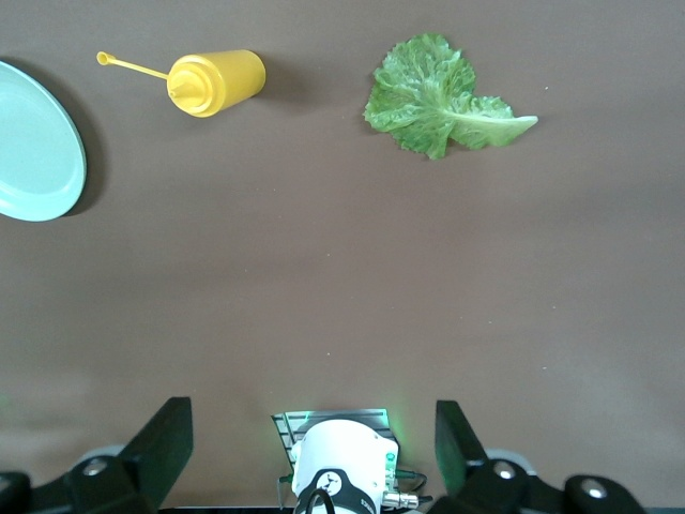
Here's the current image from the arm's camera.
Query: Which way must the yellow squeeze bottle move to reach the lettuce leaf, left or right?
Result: right
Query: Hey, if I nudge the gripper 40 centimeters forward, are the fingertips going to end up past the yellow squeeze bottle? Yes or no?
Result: Yes
